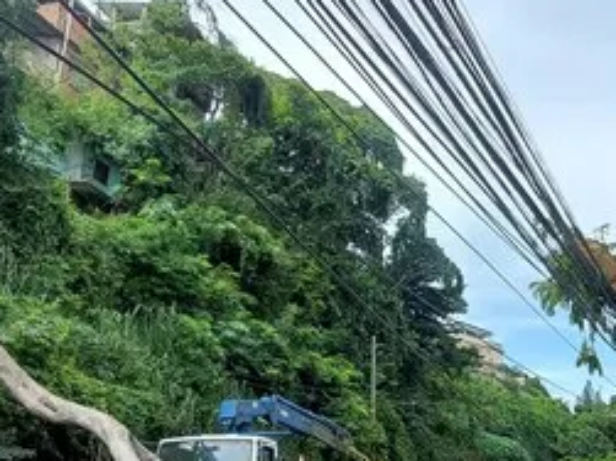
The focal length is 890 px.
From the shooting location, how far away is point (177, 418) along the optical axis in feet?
66.9

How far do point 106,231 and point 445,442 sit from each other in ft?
77.8

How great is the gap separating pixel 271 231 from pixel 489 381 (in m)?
46.8

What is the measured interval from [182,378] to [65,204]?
562 cm

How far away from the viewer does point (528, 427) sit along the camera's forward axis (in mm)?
71006

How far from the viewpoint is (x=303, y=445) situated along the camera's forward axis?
23476mm

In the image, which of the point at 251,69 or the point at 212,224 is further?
the point at 251,69

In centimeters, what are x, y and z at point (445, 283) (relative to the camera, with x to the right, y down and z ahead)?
(659, 258, 4176)

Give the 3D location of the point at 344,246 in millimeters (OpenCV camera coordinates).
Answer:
(1619, 762, 36557)

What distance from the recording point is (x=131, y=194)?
3091 cm

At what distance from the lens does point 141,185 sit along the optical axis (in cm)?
3046

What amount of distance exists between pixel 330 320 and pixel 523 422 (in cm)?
4107

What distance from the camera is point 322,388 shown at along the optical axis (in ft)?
100

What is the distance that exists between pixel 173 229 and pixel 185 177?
534 centimetres

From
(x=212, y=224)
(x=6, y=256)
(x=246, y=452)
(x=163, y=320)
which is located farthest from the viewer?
(x=212, y=224)

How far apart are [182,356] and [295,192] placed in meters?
14.2

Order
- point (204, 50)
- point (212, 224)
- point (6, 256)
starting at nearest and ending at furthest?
point (6, 256) → point (212, 224) → point (204, 50)

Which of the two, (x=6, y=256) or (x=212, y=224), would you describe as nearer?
(x=6, y=256)

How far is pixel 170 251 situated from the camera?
84.4 ft

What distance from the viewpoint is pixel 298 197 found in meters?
36.1

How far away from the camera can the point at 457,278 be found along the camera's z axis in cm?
4246

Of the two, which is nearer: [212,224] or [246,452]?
[246,452]

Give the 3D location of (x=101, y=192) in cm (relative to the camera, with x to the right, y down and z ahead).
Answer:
(-702, -115, 3267)
